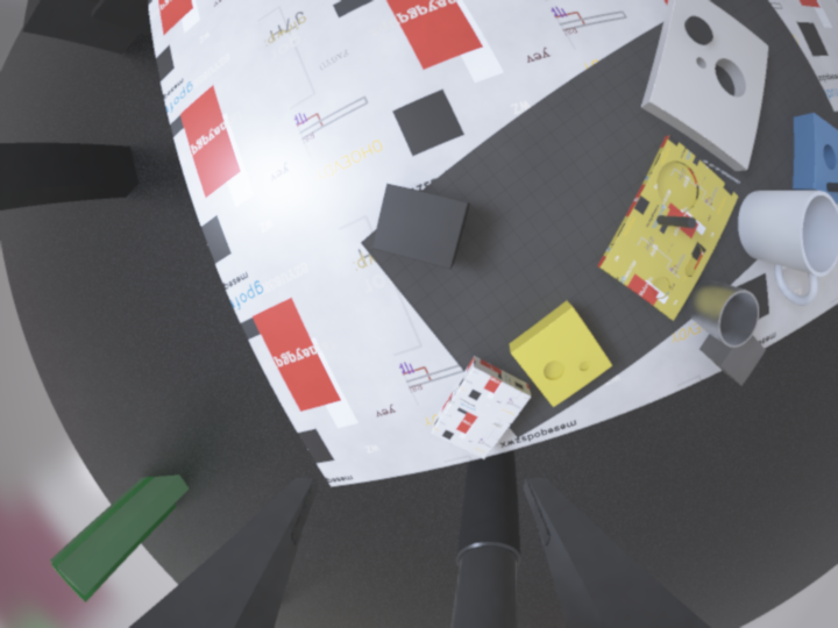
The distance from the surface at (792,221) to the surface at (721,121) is 4.6 inches.
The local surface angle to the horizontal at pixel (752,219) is 90 deg.
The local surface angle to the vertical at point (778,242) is 0 deg.
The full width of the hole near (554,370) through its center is 0.8 inches.
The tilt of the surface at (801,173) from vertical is 0 deg.
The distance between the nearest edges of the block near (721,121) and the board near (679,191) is 0.6 inches.
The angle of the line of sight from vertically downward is 19 deg.
